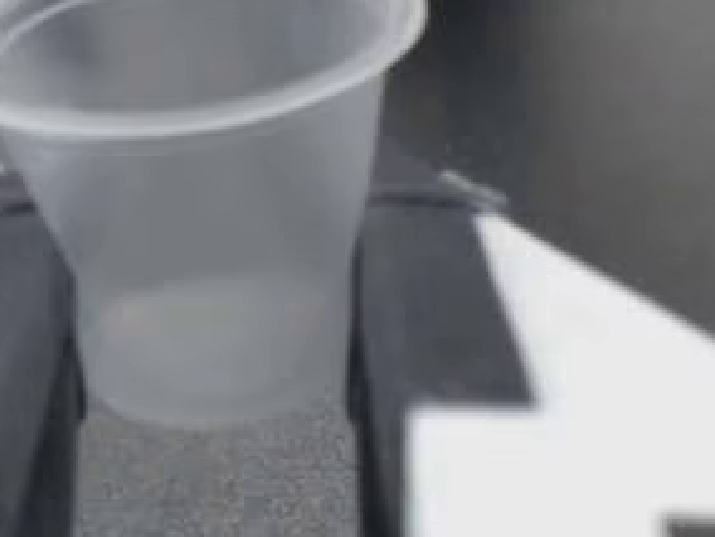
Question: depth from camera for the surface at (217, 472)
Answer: roughly 14.5 inches

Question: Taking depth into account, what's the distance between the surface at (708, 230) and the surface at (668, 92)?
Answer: roughly 2.4 inches

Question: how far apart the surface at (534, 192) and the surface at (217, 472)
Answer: roughly 4.5 inches

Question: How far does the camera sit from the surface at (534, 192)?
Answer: roughly 16.6 inches

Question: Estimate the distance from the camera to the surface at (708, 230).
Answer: roughly 15.6 inches

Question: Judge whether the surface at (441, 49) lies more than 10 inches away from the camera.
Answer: yes

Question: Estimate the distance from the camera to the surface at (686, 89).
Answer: roughly 17.4 inches

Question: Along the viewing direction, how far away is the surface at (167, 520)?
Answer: roughly 14.2 inches

